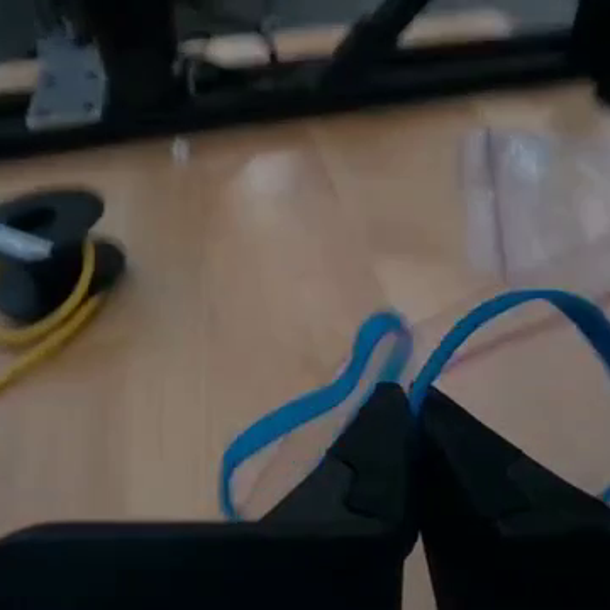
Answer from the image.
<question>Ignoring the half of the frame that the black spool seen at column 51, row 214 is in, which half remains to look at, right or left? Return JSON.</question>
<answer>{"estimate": "right"}</answer>
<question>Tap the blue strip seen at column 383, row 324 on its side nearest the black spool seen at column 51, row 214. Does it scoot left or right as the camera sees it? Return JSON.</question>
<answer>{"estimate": "right"}</answer>
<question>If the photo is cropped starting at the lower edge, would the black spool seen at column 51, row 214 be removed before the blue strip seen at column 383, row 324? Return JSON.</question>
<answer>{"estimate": "no"}</answer>
